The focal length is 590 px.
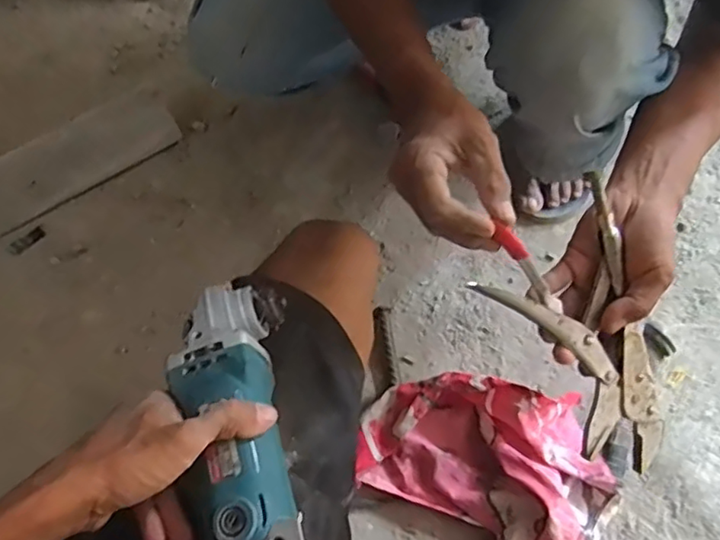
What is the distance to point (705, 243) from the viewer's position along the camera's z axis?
0.824m

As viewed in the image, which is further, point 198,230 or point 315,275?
point 198,230

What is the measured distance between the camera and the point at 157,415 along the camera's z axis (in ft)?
1.266

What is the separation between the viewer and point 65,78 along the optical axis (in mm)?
1024

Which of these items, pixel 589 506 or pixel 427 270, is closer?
pixel 589 506

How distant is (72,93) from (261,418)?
0.872m

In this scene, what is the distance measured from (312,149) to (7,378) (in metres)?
0.537

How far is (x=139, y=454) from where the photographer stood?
13.76 inches

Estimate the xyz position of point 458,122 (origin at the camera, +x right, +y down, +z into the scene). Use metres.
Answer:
(0.071, -0.107, 0.429)

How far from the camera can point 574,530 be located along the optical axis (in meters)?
0.591

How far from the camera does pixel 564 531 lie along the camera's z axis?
0.584 meters

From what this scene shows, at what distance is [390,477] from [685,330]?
0.420 m

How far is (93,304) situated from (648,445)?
27.72 inches

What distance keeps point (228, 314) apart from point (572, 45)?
1.080 feet

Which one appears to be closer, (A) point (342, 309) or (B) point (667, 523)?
(A) point (342, 309)

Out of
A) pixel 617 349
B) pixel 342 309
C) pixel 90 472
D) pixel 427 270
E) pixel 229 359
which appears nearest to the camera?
pixel 90 472

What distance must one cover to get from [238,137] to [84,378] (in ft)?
1.418

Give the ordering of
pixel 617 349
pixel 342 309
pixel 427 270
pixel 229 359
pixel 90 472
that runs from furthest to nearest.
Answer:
pixel 427 270 > pixel 342 309 > pixel 617 349 > pixel 229 359 > pixel 90 472

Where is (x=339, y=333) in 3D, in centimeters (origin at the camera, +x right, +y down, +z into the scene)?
(-1.9, 5.8, 54.0)

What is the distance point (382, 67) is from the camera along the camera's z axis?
1.607 ft

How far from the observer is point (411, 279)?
81.5 cm

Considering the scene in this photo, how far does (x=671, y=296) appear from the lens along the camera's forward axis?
0.787m

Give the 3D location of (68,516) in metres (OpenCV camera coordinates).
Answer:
(-0.164, 0.139, 0.331)
